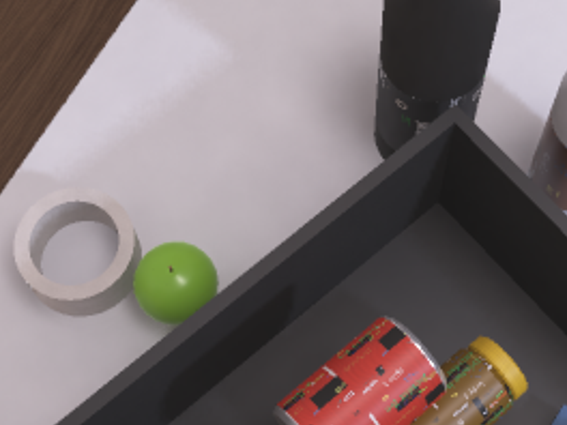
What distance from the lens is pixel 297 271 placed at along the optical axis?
39.23 inches

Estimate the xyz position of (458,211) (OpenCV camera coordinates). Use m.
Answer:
(0.154, -0.001, 1.112)

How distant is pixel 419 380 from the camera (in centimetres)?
90.3

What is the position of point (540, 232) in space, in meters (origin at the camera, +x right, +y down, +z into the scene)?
(0.201, 0.016, 0.988)

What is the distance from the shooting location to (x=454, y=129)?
996mm

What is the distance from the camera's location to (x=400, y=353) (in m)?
0.903

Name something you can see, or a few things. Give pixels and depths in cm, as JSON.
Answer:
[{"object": "can", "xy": [361, 400], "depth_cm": 89.3}, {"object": "jar", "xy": [454, 415], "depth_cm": 94.5}]

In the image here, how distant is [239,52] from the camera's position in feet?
3.957

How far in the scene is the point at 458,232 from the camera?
44.47 inches

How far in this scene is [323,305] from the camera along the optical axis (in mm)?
1110

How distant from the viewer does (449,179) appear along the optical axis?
1.077 m
